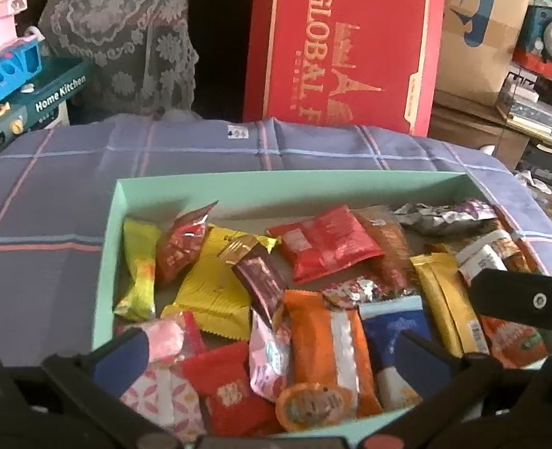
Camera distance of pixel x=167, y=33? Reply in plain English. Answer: 0.832 meters.
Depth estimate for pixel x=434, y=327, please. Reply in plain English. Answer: 0.303 meters or so.
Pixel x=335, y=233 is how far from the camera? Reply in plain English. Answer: 0.343 meters, roughly.
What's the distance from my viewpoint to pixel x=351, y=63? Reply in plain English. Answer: 0.624 meters from the camera.
